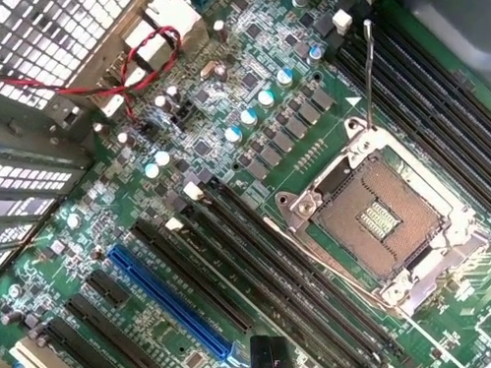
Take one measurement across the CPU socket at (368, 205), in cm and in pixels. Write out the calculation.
Actual size: about 8.5 cm
Edge pixels: (327, 166), (440, 273)
Size in the image = sqrt((440 - 327)^2 + (273 - 166)^2) = 156 px
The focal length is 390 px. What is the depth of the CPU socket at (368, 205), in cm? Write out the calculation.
Distance = focal length * actual size / size in the image = 390 * 8.5 / 156 = 21.2 cm
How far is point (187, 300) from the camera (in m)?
0.231
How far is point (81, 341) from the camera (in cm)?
23.4
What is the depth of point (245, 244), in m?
0.223
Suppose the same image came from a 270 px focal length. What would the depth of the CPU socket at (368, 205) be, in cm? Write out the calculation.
Distance = focal length * actual size / size in the image = 270 * 8.5 / 156 = 14.7 cm
